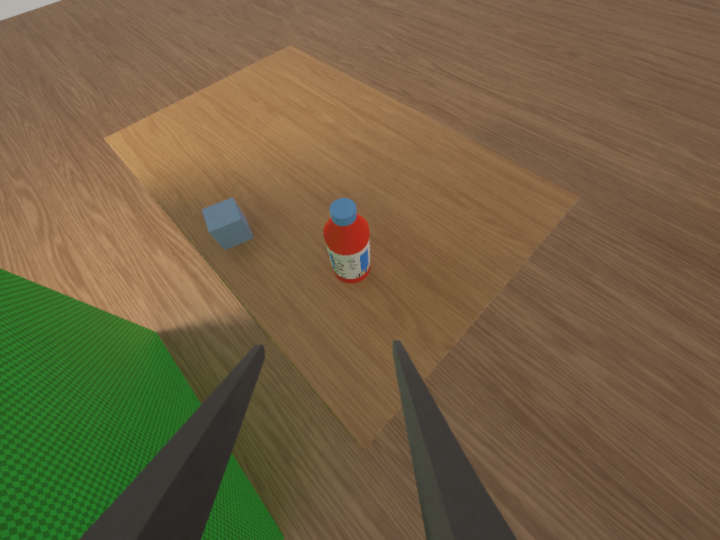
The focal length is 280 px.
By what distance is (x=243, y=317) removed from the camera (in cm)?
109.6

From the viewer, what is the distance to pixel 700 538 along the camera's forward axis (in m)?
0.742

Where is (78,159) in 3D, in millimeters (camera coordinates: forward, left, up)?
(1598, 1601, 630)

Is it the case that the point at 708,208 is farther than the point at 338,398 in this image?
Yes

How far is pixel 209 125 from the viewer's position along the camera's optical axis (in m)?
0.617

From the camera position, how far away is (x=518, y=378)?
94.6cm

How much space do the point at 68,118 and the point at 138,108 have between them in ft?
1.464

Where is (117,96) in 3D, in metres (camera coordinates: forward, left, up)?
(1.888, 1.628, 1.167)

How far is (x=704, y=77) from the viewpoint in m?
1.676

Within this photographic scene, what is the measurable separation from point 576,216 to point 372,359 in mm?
1337

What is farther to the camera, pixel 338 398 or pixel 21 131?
pixel 21 131

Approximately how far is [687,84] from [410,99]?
161.9 cm

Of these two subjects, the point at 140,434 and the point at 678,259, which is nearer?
the point at 140,434

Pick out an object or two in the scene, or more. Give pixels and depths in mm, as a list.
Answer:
- bottle [348,241]: 331 mm
- cube [227,224]: 420 mm

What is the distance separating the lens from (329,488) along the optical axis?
2.722 feet

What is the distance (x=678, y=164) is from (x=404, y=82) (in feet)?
4.923

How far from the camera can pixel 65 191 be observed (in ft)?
4.846

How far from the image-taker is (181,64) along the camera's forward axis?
6.709ft
